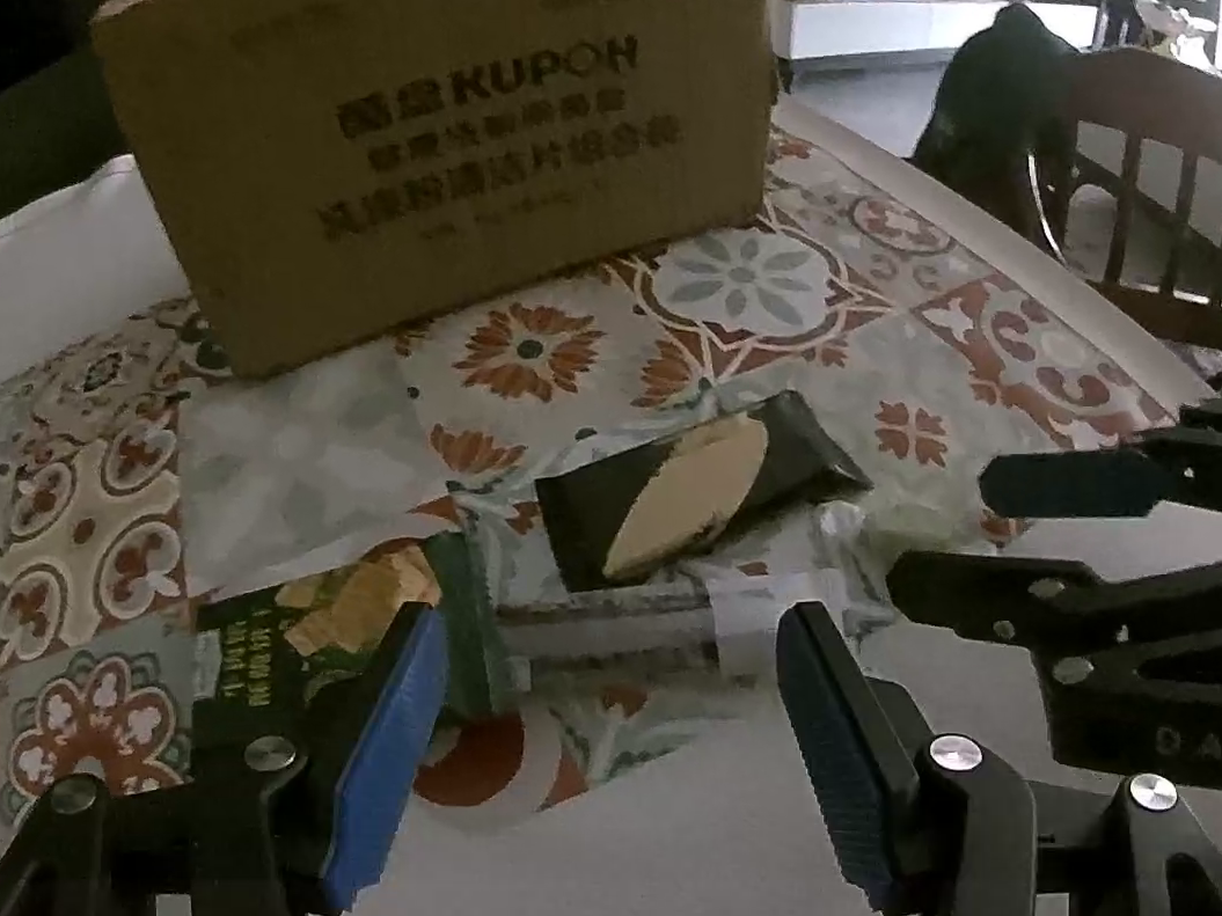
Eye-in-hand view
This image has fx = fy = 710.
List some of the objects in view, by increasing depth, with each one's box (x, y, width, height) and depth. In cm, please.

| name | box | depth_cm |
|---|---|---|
| green snack packet | [196, 532, 315, 187] | 15.7 |
| black snack packet | [536, 390, 335, 202] | 18.6 |

